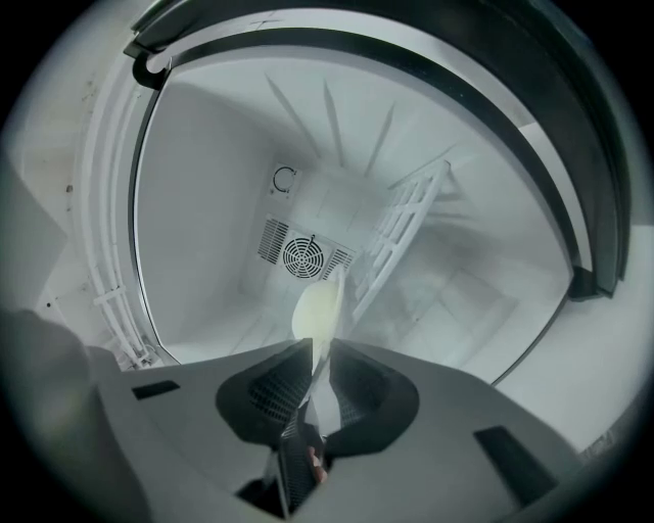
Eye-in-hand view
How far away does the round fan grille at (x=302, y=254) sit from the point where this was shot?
28.6 centimeters
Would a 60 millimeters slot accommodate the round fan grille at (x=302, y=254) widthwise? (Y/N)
N
